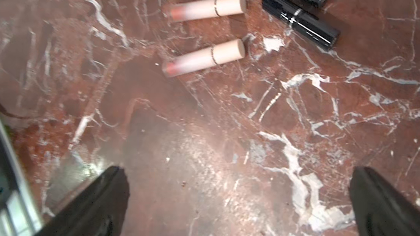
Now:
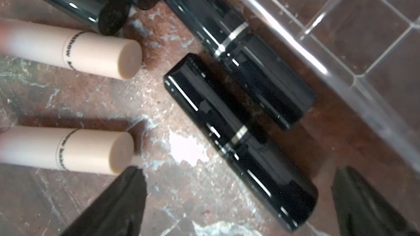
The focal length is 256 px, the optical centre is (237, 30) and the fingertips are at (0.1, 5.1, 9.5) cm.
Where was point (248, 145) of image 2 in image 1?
[300, 15]
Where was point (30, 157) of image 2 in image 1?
[194, 61]
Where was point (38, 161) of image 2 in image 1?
[199, 62]
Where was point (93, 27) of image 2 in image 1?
out of view
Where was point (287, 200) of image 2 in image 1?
[322, 34]
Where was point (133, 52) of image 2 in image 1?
[244, 0]
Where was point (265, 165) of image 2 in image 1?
[311, 20]
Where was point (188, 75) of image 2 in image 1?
out of view
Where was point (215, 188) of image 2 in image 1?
[291, 58]
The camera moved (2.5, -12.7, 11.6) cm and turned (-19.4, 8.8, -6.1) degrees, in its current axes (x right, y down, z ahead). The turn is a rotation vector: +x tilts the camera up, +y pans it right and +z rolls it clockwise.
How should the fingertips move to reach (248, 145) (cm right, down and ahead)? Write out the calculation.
In image 1: (300, 15)
Lens distortion: small
Corrected for the turn = (300, 15) rotated by (19.4, -8.8, 6.1) degrees = (269, -70)
Shift in y = -70 − 145 = -215 px
Pixels from centre = -70 − 30 = -100 px
Depth = (focal length × move down − pixels from centre × move ahead) ÷ shift = (256 × (-12.7) − (-100) × 11.6) ÷ (-215) = (-3251.2 − (-1160)) ÷ (-215) = -2091.2 ÷ (-215) = 9.7 cm
Right of the camera ≈ 0.4 cm
Down from the camera ≈ 4.1 cm
Offset = (right, down, depth) − fingertips = (0.4, 4.1, 9.7) − (0.1, 5.1, 9.5) = (0.3, -1.0, 0.2) cm
Between the fingers? maybe
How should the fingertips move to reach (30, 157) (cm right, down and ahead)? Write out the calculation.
In image 1: (194, 61)
Lens distortion: small
Corrected for the turn = (194, 61) rotated by (19.4, -8.8, 6.1) degrees = (152, -35)
Shift in y = -35 − 157 = -192 px
Pixels from centre = -35 − 30 = -65 px
Depth = (focal length × move down − pixels from centre × move ahead) ÷ shift = (256 × (-12.7) − (-65) × 11.6) ÷ (-192) = (-3251.2 − (-754)) ÷ (-192) = -2497.2 ÷ (-192) = 13.0 cm
Right of the camera ≈ -10.5 cm
Down from the camera ≈ 6.0 cm
Offset = (right, down, depth) − fingertips = (-10.5, 6.0, 13.0) − (0.1, 5.1, 9.5) = (-10.6, 0.9, 3.5) cm
Between the fingers? no
